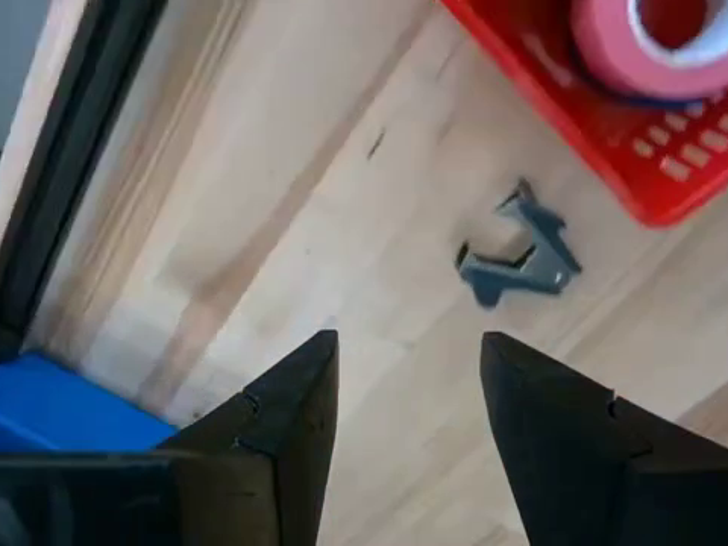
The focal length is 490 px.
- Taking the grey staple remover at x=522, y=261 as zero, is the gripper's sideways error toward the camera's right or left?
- Left.
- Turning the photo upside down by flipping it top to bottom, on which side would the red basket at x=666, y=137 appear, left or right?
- Right.
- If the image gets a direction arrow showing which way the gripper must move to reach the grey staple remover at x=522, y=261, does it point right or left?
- Right.
